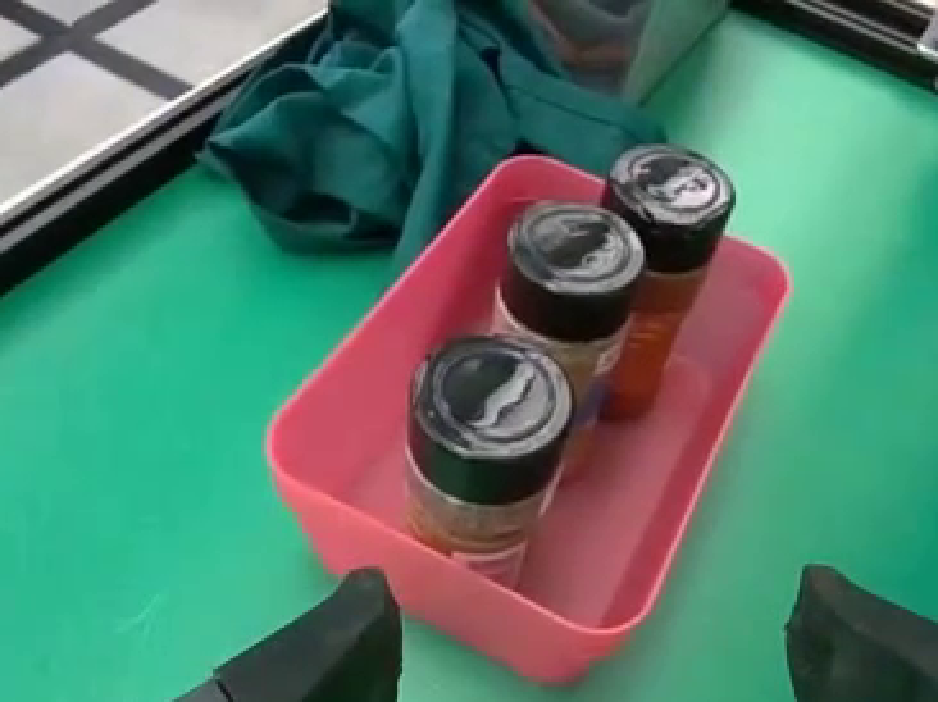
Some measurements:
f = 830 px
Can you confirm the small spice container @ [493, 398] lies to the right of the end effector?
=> no
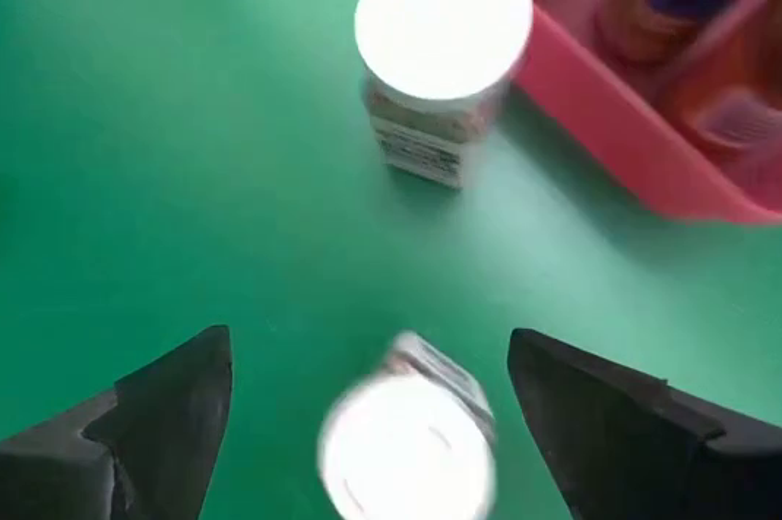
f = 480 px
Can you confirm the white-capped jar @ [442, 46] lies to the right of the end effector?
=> yes
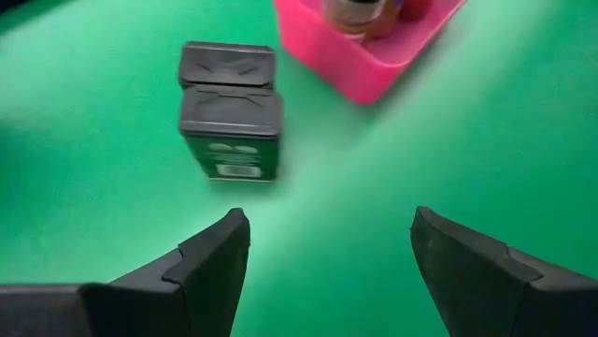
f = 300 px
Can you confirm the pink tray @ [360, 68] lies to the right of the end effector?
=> yes
